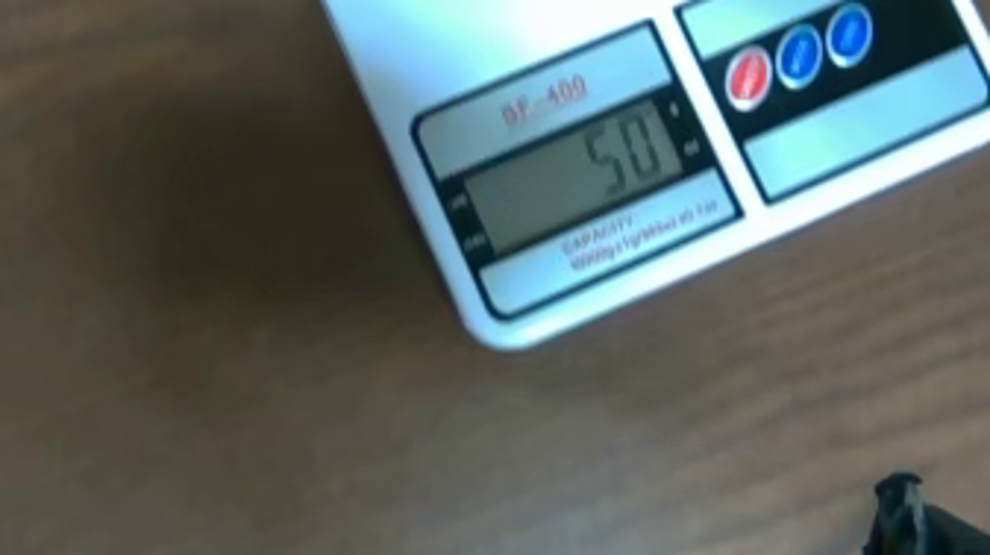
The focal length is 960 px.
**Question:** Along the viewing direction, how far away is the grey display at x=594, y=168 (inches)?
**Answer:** 9.2 in from the camera.

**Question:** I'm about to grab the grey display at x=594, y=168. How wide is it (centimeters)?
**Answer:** The grey display at x=594, y=168: about 1.9 cm.

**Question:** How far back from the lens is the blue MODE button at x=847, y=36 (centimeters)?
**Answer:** Estimated at 23.9 cm.

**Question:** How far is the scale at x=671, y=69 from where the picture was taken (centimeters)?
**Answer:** Roughly 23.7 cm from the viewpoint.

